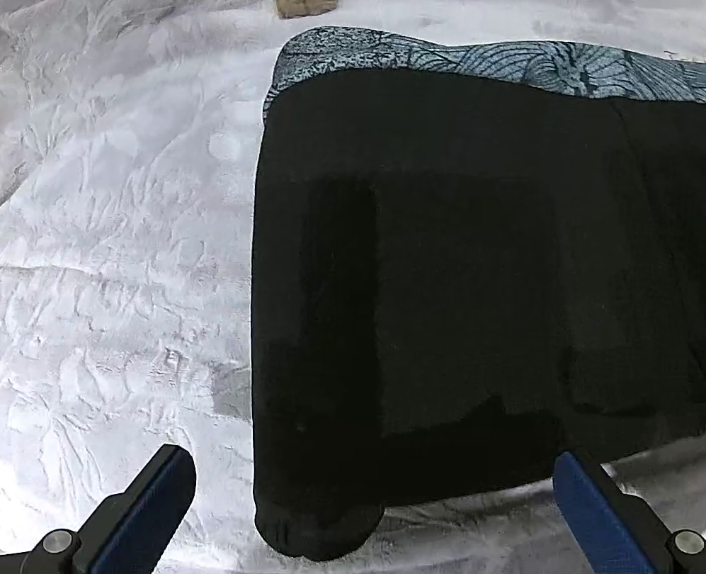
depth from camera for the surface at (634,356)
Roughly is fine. Maybe 14 cm.
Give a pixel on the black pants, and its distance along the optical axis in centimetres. (512,293), 14 cm
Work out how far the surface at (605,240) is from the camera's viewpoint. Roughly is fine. Maybe 15 cm.
